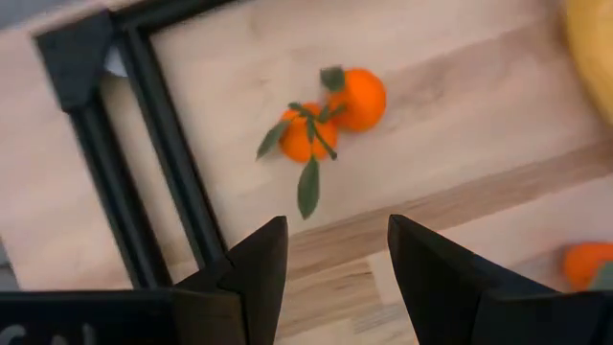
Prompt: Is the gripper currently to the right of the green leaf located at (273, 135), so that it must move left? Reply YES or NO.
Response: YES

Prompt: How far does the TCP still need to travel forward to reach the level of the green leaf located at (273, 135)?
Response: roughly 5.1 in

